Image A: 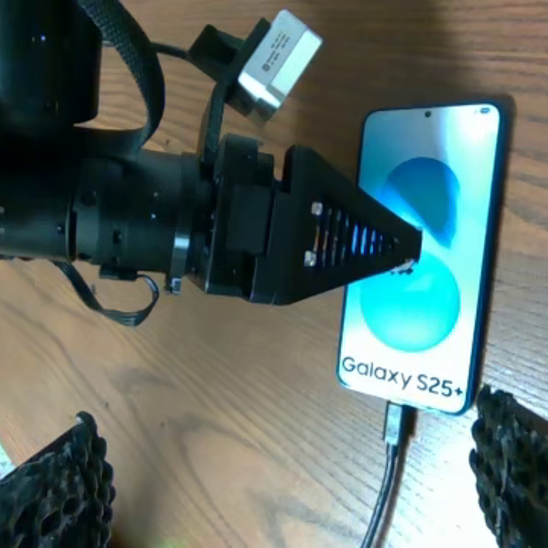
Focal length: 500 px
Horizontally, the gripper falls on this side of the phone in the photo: left
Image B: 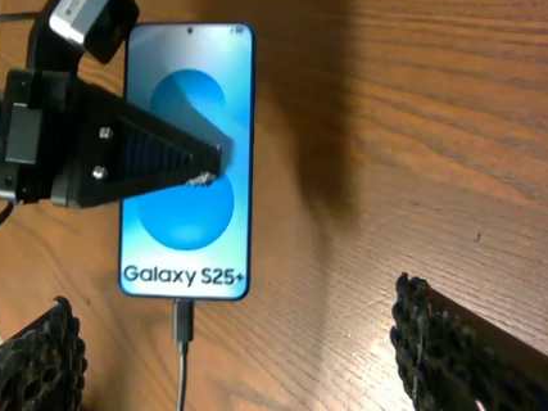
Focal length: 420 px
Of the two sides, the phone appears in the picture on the left.
